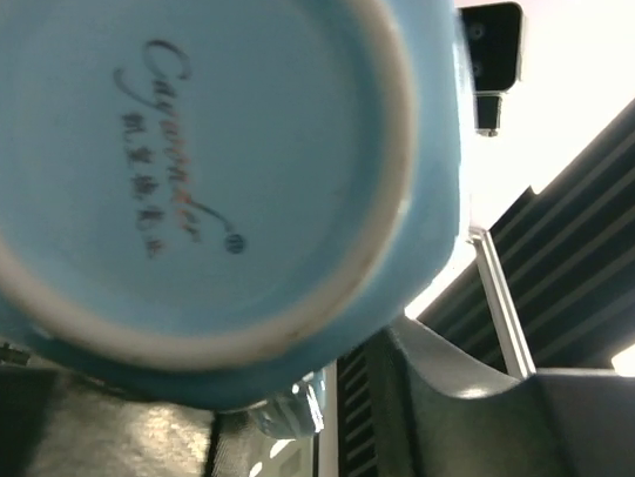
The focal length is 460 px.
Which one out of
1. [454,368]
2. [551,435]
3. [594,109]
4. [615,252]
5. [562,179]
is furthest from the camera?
[562,179]

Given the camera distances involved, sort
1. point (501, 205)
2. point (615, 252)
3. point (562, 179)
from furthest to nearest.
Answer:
point (562, 179), point (615, 252), point (501, 205)

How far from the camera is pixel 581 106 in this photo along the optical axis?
70.6cm

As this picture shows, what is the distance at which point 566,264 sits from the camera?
190.9cm

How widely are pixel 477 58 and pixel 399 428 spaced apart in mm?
217

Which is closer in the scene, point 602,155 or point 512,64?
point 512,64

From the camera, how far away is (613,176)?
5.490 feet

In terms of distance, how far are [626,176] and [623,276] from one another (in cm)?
35.5

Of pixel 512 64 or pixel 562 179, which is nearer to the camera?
pixel 512 64

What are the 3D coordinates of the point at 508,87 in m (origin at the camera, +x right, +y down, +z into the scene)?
(0.096, -0.075, 0.226)

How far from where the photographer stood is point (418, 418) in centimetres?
5.1

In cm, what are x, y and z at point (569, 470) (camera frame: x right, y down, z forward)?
(1.7, 1.5, 3.1)

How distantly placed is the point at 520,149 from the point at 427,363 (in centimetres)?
79.2

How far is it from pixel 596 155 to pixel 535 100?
1315mm

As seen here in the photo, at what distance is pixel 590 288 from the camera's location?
175.1cm

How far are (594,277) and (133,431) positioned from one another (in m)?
2.019

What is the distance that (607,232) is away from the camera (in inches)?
66.60

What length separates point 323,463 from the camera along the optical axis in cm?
263.2

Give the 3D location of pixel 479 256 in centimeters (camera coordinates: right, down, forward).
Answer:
(32.0, 3.6, 90.7)

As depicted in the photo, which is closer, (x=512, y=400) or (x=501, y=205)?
(x=512, y=400)

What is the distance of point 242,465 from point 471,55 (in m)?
0.222

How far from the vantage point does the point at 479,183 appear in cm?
83.8

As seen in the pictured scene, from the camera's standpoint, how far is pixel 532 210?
2.256 metres
